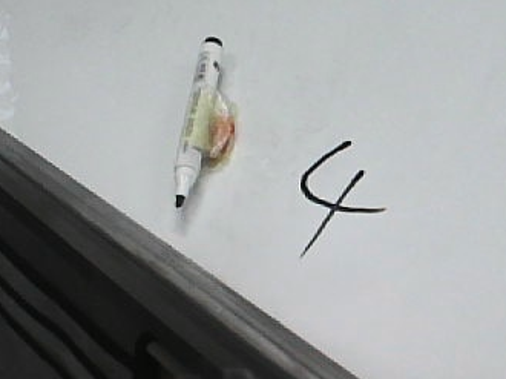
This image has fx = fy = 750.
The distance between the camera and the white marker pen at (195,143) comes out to 45.7cm.
